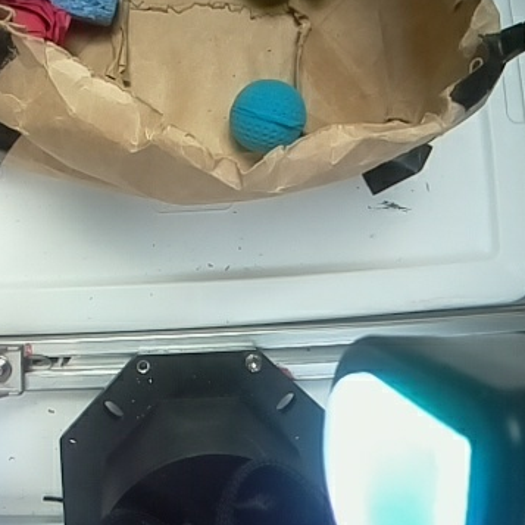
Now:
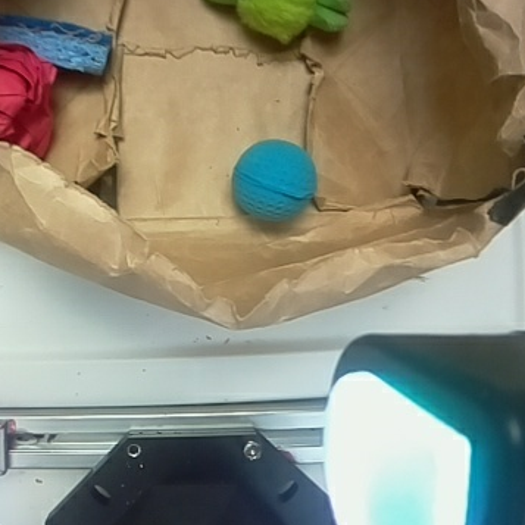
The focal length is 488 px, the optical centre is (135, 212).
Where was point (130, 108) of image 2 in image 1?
[135, 56]
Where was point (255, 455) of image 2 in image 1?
[255, 367]
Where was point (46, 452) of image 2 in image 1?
[60, 374]
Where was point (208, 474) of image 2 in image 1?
[212, 388]
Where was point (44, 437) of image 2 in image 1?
[59, 360]
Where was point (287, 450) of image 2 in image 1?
[285, 367]
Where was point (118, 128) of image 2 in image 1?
[125, 73]
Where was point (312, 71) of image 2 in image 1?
[300, 22]
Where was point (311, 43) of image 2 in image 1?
out of view
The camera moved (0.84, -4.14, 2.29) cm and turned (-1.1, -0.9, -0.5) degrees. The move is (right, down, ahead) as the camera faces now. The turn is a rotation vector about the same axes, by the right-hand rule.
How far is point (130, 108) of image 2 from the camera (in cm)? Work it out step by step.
In image 1: (135, 56)
Lens distortion: small
Without the rotation = (135, 56) rotated by (1.1, 0.9, 0.5) degrees = (144, 46)
Disparity in y = 46 - 108 = -62 px
Pixels from centre = 46 - 212 = -166 px
Depth = (focal length × move down - pixels from centre × move ahead) / disparity = (488 × (-4.14) - (-166) × 2.29) / (-62) = (-2020.32 - (-380.14)) / (-62) = -1640.18 / (-62) = 26.5 cm
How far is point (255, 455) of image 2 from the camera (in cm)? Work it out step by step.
In image 1: (255, 367)
Lens distortion: too large to triangulate
Depth ≈ 24.0 cm
